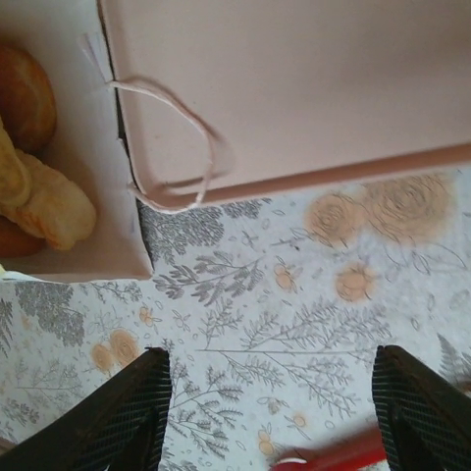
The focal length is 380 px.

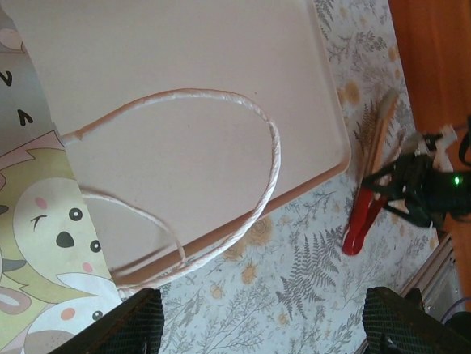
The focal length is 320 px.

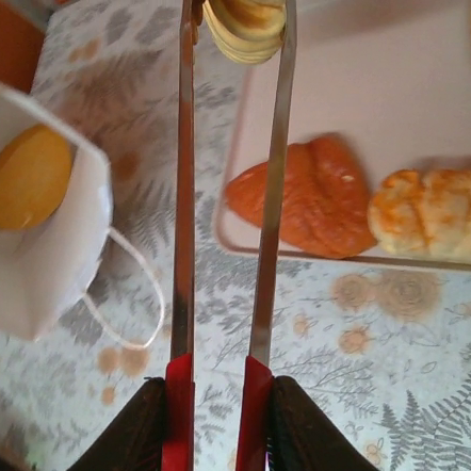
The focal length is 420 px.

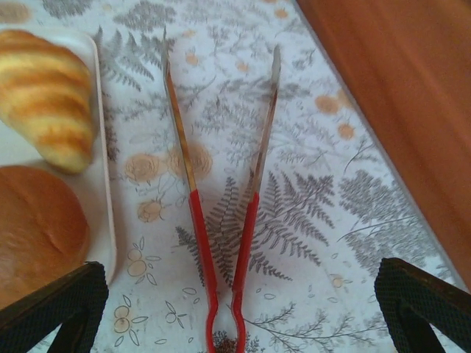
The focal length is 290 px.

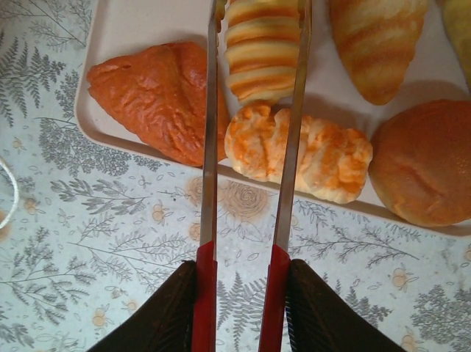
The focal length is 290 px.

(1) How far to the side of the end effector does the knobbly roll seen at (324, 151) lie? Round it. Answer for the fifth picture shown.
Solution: Right: 6 cm.
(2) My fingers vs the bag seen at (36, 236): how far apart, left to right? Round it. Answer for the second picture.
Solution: Left: 9 cm.
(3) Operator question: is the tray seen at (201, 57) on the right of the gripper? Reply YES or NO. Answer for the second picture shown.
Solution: NO.
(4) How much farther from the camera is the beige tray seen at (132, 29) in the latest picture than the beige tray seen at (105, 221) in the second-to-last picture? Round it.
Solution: 6 cm.
